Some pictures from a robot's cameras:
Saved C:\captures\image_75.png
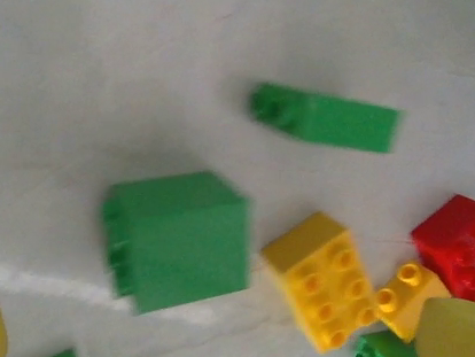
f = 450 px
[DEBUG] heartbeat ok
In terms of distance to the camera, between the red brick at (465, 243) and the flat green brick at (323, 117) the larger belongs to the red brick.
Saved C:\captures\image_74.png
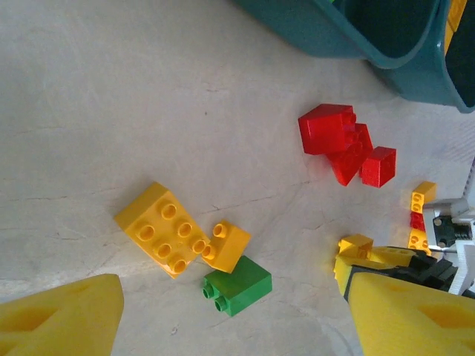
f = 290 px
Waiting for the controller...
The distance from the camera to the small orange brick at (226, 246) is 19.8 centimeters.
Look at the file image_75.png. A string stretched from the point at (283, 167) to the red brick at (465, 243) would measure 9.3 centimeters.
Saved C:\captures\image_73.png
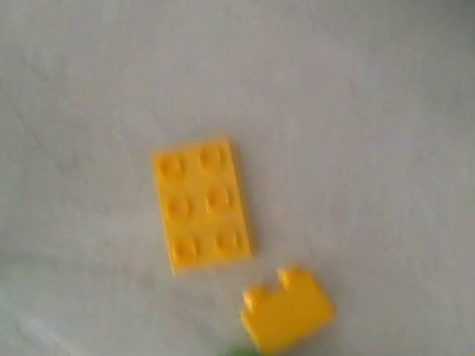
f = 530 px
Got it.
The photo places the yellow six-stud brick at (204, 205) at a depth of 20.2 centimeters.
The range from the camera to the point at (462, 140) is 20.5 centimeters.
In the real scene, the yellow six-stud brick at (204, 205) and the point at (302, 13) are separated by 9.0 centimeters, point to point.
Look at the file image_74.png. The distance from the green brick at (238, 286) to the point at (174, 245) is 6.0 centimeters.
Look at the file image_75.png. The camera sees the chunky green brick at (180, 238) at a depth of 13.4 centimeters.
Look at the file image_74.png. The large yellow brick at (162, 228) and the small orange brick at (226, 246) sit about 5.5 centimeters from each other.
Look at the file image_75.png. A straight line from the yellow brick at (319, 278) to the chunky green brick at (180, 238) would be 6.4 centimeters long.
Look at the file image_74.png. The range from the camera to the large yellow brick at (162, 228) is 16.0 centimeters.
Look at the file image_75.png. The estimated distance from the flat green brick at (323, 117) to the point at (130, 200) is 6.5 centimeters.
